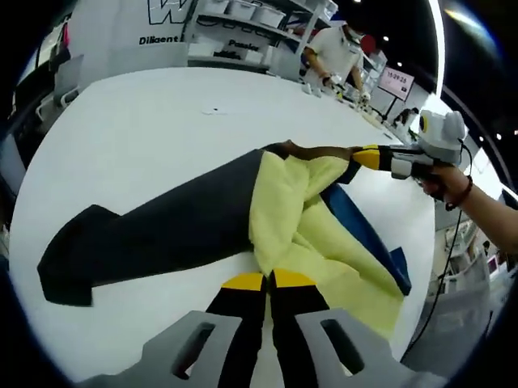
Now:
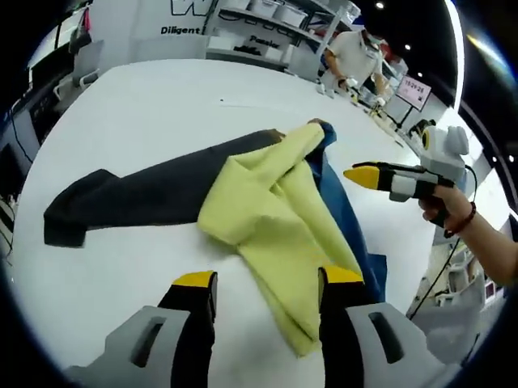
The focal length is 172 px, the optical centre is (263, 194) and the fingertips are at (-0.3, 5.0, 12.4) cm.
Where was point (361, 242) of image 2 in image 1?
[378, 242]
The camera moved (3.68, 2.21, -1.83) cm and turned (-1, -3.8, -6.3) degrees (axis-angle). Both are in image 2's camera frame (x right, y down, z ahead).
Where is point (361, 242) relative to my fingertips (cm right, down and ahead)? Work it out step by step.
In image 1: (378, 242)
Lens distortion: too large to triangulate
Depth ≈ 21.0 cm
Right of the camera ≈ 14.0 cm
Down from the camera ≈ 7.0 cm
Offset = (right, down, depth) − fingertips = (14.0, 7.0, 21.0) − (-0.3, 5.0, 12.4) = (14.3, 2.0, 8.6) cm
Would the fingertips close on that exact spot? no
